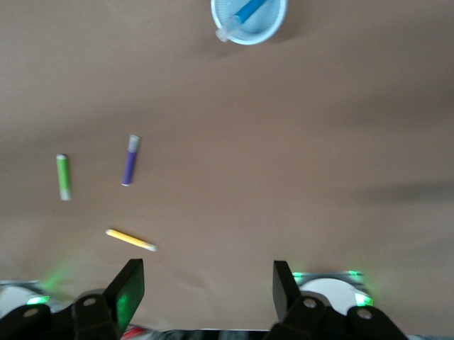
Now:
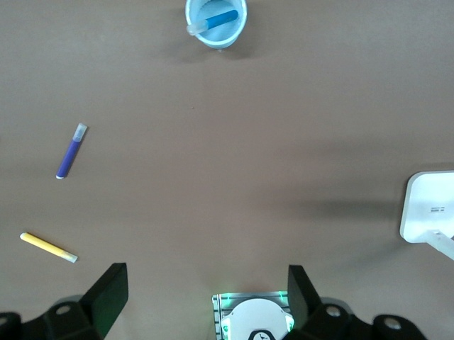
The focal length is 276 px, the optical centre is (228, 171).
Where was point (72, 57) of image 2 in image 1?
[110, 72]
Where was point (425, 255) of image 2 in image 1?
out of view
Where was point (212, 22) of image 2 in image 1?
[245, 13]
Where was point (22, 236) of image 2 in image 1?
[107, 232]
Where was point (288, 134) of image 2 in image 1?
[351, 118]
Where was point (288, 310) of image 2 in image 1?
[360, 287]
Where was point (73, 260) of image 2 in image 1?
[153, 249]
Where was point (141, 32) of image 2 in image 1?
[171, 33]
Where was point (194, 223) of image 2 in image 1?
[255, 214]
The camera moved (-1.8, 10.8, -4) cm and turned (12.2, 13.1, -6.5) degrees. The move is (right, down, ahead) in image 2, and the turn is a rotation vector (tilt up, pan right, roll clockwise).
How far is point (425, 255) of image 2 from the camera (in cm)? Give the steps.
Match in image 1: out of view, so can't triangulate
Depth by eye: about 65.3 cm
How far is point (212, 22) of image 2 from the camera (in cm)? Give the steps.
Match in image 1: (245, 13)
Lens distortion: small
Corrected for the turn = (245, 13) rotated by (-12.2, -13.1, 6.5) degrees = (196, 82)
Parallax in y = 82 - 22 = 60 px
Pixels from centre = 82 - 171 = -89 px
Depth = (focal length * move down - pixels from centre * move ahead) / parallax = (276 * 10.8 - (-89) * (-4)) / 60 = (2980.8 - 356) / 60 = 2624.8 / 60 = 43.7 cm
